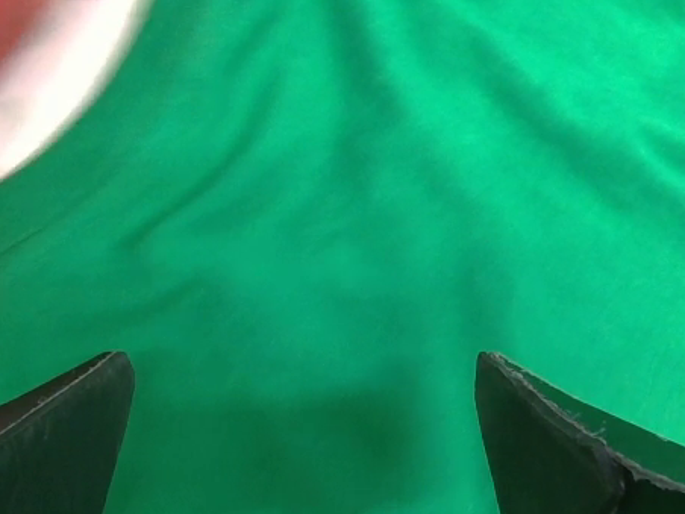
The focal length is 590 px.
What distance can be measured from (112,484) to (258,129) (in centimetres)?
10.7

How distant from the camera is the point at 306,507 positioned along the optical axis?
0.17 meters

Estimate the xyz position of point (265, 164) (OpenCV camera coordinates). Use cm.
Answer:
(-2.2, -2.7, 17.2)

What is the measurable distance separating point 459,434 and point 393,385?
0.03 metres

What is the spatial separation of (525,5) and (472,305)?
0.324 ft

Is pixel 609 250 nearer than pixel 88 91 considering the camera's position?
No

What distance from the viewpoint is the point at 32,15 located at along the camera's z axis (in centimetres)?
16.2

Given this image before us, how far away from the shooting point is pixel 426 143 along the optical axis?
7.15 inches

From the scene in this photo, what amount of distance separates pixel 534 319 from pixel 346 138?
0.08 meters

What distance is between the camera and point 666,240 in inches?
7.79

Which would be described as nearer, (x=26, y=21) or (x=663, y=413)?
(x=26, y=21)

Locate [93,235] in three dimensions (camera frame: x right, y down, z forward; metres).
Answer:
(-0.069, -0.006, 0.161)

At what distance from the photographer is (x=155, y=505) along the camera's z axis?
6.25 inches

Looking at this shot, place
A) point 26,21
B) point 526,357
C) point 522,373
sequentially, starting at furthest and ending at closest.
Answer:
point 526,357 > point 26,21 > point 522,373

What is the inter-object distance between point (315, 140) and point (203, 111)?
0.109 ft

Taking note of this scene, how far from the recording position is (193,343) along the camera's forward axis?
16.4 centimetres

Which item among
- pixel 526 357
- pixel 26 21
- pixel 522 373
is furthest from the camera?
pixel 526 357

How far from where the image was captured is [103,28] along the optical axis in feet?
0.55

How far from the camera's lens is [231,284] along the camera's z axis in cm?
16.7

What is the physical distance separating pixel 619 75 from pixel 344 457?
0.15m

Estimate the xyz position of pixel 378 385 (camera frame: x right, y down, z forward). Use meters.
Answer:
(0.010, 0.038, 0.173)

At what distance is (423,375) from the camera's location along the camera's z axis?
0.577ft
